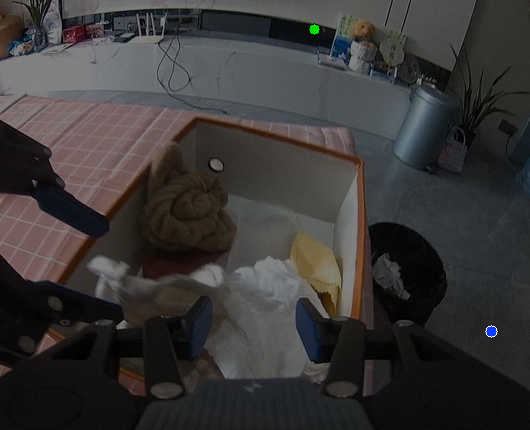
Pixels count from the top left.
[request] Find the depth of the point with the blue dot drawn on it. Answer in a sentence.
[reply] I'd estimate 0.78 m.
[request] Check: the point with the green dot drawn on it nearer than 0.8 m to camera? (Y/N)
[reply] N
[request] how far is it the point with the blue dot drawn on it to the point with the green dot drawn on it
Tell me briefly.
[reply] Close to 1.70 m.
